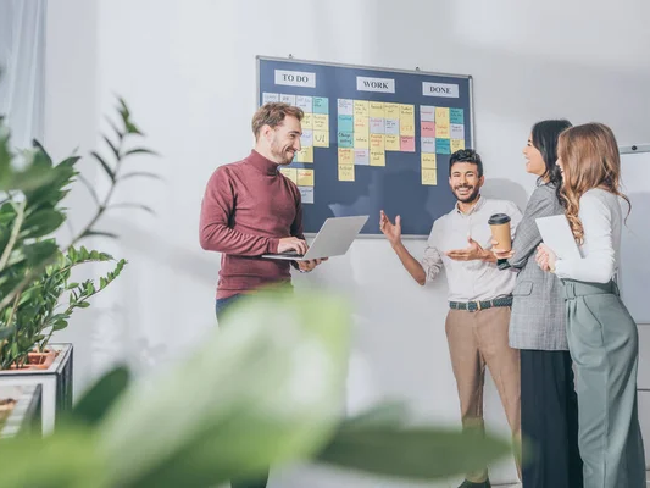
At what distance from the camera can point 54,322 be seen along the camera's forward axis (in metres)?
1.63

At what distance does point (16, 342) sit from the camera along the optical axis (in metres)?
1.18

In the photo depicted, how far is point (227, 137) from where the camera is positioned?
9.67 feet

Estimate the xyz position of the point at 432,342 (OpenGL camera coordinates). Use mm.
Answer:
(521, -476, -3224)

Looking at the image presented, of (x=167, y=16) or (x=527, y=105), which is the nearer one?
(x=167, y=16)

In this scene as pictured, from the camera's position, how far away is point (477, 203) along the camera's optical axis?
3161mm

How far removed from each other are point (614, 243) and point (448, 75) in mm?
1295

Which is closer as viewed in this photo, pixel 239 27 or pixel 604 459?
pixel 604 459

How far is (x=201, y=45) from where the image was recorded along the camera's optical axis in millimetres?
2928

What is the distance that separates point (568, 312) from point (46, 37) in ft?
7.72

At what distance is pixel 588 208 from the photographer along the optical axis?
7.95 feet

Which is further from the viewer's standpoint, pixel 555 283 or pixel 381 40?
pixel 381 40

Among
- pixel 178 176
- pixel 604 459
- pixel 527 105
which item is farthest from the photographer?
pixel 527 105

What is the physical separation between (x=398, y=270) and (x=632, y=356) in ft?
3.66

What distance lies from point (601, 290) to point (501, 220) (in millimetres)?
532

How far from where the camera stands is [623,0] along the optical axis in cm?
372

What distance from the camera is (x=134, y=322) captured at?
2.77 meters

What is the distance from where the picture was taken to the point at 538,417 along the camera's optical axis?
8.69ft

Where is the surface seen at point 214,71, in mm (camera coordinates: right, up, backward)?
(-493, 766, -2944)

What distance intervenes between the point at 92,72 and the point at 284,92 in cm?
84

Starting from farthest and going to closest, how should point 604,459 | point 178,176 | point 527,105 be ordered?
1. point 527,105
2. point 178,176
3. point 604,459

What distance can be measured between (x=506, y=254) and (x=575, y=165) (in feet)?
1.64

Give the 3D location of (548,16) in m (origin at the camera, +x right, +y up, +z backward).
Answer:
(1.20, 1.22, -3.58)
